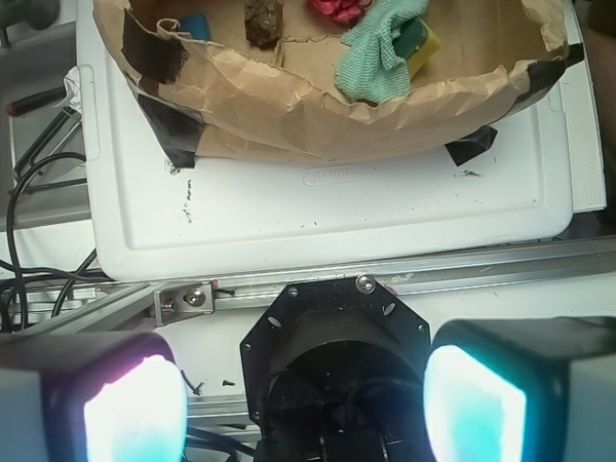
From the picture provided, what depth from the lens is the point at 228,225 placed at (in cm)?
29.5

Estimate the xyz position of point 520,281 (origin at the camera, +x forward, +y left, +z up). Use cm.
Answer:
(30.6, -19.3, -4.6)

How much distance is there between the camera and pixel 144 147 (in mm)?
296

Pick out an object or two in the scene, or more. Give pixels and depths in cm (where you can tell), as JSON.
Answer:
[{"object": "aluminium rail", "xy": [392, 279]}, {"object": "rock", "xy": [262, 15], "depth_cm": 25.1}]

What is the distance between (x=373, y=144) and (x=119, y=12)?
150mm

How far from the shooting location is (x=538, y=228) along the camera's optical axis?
0.294m

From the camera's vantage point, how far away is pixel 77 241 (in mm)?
328

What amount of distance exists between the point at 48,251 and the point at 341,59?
1.133ft

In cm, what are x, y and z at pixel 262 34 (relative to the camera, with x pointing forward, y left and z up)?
(25.6, 3.5, 15.2)

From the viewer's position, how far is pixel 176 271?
29.6 cm

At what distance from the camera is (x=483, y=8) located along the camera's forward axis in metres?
0.274

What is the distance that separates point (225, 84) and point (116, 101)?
0.198 metres

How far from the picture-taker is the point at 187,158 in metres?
0.284

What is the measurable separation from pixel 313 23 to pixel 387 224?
18.0cm

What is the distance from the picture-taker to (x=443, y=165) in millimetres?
296

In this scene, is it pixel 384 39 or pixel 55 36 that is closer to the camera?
pixel 384 39
